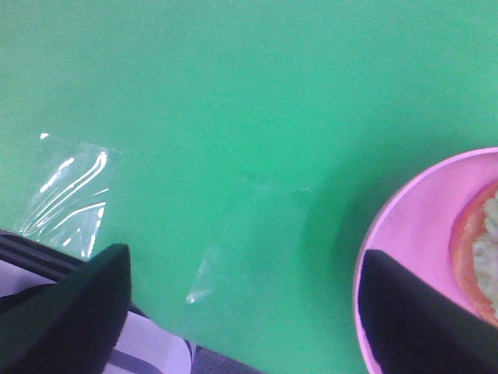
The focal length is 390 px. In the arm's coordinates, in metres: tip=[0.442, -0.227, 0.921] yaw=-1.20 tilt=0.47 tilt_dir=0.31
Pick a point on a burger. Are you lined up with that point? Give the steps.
Burger: at (481, 257)
Spot straight below the gripper: (237, 239)
Offset right in the image ≈ 0.143 m
Offset up in the image ≈ -0.006 m
Image right, in the arm's axes = (cos(yaw), sin(yaw)) = (cos(-1.20), sin(-1.20)) = (0.362, -0.932)
Image up, in the arm's axes = (-sin(yaw), cos(yaw)) = (0.932, 0.362)
Move = offset right · image right + offset up · image up = 0.143 · (0.362, -0.932) + (-0.006) · (0.932, 0.362) = (0.046, -0.135) m
Target = tip + move = (0.442, -0.227) + (0.046, -0.135) = (0.488, -0.362) m
Length of the move = √(0.046² + (-0.135)²) = 0.143 m
Lined up (within 0.02 m)? 0.143 ≥ 0.02, so no
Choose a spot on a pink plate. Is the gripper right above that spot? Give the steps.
Pink plate: at (420, 227)
Spot straight below the gripper: (237, 239)
Offset right in the image ≈ 0.130 m
Offset up in the image ≈ 0.009 m
Image right, in the arm's axes = (cos(yaw), sin(yaw)) = (cos(-1.20), sin(-1.20)) = (0.362, -0.932)
Image up, in the arm's axes = (-sin(yaw), cos(yaw)) = (0.932, 0.362)
Move = offset right · image right + offset up · image up = 0.130 · (0.362, -0.932) + 0.009 · (0.932, 0.362) = (0.055, -0.118) m
Target = tip + move = (0.442, -0.227) + (0.055, -0.118) = (0.497, -0.345) m
Length of the move = √(0.055² + (-0.118)²) = 0.130 m
Lined up (within 0.02 m)? 0.130 ≥ 0.02, so no
